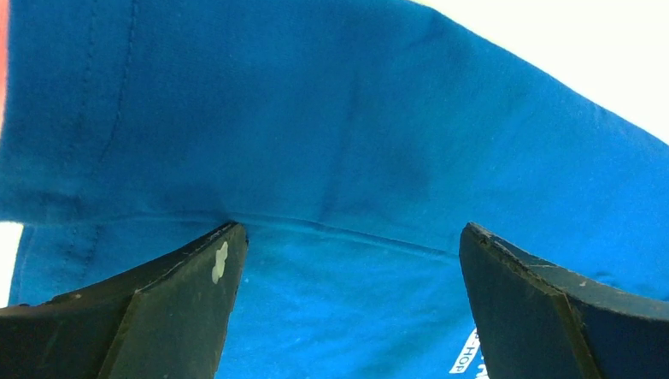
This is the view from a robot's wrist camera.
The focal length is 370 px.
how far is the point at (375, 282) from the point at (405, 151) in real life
3 inches.
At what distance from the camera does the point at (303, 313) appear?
7 inches.
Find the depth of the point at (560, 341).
3 inches.
